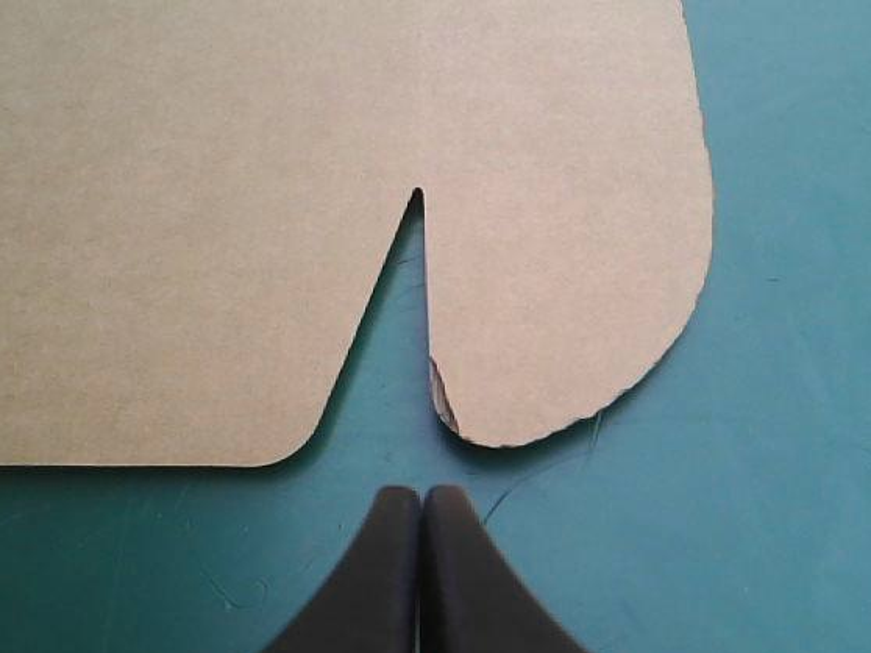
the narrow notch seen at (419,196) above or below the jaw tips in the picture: Above
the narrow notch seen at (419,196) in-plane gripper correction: Right 0.1cm; up 2.7cm
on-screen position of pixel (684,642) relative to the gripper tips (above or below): Below
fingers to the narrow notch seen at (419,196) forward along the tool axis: 15.5cm
